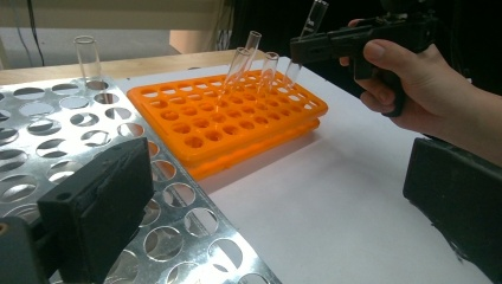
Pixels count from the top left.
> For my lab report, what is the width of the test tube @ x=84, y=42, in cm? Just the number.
1.6
